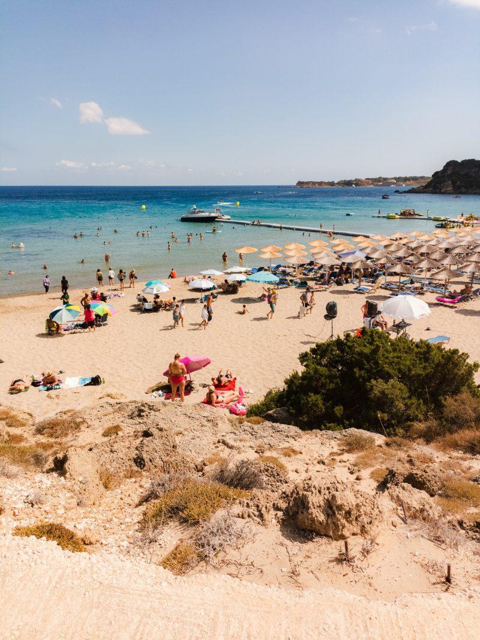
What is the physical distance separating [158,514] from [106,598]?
44.4 inches

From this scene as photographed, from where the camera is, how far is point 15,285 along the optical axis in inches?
950

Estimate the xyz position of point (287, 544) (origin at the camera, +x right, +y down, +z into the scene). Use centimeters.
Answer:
(53, 254, 430)

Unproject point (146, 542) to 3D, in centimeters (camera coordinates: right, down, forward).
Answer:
(-106, 253, 434)

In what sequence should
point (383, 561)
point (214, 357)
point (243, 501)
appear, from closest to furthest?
point (383, 561) < point (243, 501) < point (214, 357)

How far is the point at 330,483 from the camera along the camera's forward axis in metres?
4.59

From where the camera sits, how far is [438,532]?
4.27 m

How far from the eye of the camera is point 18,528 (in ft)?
14.9

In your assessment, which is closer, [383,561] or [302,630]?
[302,630]

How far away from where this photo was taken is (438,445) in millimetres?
6363

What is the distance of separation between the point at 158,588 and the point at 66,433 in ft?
14.3

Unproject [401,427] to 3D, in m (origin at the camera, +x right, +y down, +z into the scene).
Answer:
(2.96, 1.97, 6.98)

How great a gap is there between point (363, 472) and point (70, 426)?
5.49m

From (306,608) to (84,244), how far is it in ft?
128

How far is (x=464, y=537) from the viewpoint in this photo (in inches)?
166

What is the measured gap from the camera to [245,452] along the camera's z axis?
6.36 meters

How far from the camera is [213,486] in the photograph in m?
5.14

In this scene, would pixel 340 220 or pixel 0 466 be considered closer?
pixel 0 466

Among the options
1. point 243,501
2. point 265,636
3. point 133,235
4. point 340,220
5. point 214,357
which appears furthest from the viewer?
point 340,220

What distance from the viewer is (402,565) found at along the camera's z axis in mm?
3969

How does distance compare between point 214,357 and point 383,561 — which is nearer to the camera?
point 383,561

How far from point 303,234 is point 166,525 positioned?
135 feet

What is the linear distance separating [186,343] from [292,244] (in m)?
13.6
